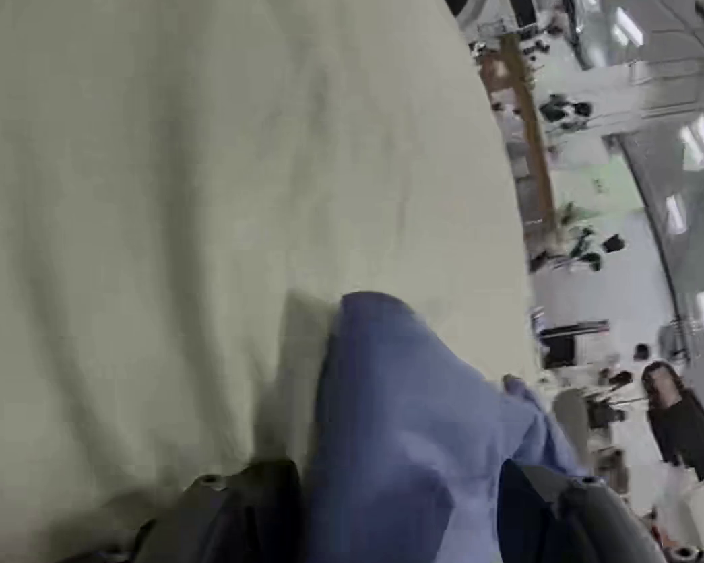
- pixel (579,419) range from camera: 10.0 ft
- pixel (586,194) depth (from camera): 15.1 ft
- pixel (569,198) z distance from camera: 15.3 ft
